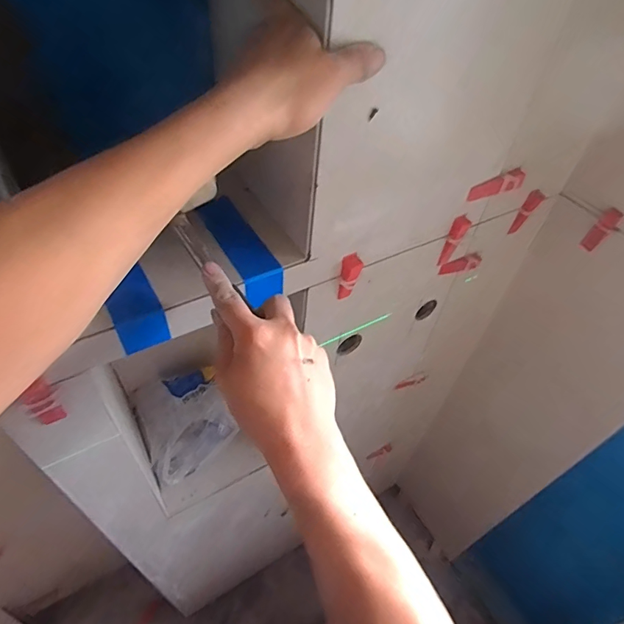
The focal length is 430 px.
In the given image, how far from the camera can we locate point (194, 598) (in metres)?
1.15

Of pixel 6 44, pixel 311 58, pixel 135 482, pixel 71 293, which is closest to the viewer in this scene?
pixel 71 293

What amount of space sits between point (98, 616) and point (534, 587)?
1176mm

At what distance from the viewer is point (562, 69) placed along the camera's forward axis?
45.9 centimetres

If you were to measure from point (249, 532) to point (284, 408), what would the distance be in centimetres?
84.3

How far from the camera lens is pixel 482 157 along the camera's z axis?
0.50 meters

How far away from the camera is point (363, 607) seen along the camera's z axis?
0.927ft

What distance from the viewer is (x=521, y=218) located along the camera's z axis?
2.102 ft

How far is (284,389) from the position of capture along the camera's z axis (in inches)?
12.14

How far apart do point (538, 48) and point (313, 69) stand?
29.1cm

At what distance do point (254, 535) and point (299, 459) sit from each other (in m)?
0.87

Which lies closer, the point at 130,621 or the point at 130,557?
the point at 130,557

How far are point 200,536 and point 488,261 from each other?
2.450 ft

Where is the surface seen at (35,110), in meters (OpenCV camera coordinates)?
(-0.309, -0.225, 0.480)

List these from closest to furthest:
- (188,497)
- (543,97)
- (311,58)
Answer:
(311,58) < (543,97) < (188,497)

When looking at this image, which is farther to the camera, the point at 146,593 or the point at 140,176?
the point at 146,593

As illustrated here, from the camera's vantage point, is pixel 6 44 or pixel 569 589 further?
pixel 569 589

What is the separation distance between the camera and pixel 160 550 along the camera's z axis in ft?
2.61

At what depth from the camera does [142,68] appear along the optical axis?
1.784 feet

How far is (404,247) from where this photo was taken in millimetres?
536

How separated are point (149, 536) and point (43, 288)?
655mm

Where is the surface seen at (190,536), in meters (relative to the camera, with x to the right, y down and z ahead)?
(-0.234, 0.432, 0.826)

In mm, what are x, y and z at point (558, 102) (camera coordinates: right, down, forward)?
(283, -241, 494)
